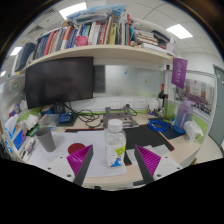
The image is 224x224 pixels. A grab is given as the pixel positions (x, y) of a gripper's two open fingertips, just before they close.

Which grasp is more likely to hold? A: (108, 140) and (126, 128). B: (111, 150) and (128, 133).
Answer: A

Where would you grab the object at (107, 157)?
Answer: [[101, 132], [127, 133]]

